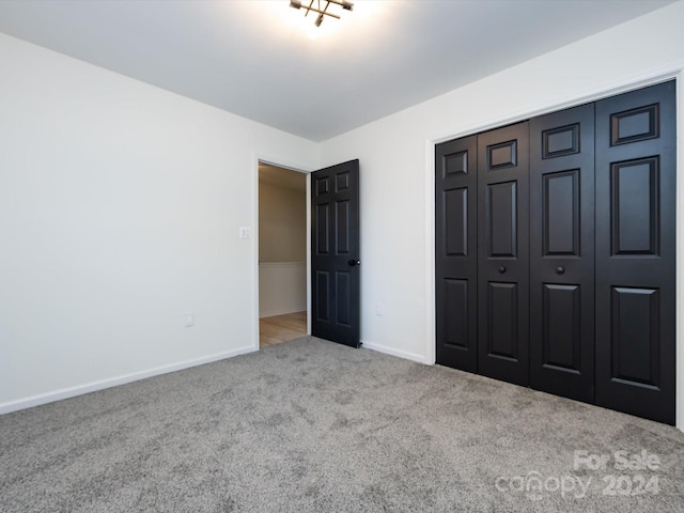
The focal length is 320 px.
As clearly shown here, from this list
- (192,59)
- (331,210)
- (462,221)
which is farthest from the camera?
(331,210)

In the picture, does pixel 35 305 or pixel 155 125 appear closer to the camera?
pixel 35 305

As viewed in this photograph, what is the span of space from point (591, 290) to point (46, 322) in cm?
365

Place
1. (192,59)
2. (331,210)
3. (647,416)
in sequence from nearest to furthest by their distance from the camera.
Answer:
(647,416), (192,59), (331,210)

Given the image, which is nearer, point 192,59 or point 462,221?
point 192,59

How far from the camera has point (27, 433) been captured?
178 cm

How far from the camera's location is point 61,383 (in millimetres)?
2219

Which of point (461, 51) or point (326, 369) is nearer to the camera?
point (461, 51)

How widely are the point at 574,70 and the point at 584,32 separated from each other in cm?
20

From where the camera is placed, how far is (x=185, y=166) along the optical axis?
2826mm

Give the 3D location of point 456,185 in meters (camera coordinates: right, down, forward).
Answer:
(0.98, -0.61, 2.71)

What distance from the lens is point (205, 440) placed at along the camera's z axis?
5.54 ft

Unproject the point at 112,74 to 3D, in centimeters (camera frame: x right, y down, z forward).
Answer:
(-176, -140, 244)

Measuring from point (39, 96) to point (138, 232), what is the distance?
3.47ft

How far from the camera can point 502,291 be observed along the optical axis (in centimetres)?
246

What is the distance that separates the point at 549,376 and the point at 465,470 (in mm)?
1208

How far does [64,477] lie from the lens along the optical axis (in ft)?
4.66

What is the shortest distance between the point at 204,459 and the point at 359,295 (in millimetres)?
2110

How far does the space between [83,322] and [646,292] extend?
12.2 feet

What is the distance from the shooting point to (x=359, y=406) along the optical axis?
206 centimetres

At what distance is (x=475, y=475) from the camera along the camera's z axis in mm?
1419

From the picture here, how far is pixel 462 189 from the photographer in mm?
2674

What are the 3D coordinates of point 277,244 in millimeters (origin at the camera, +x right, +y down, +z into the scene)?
(-1163, -221, 5699)
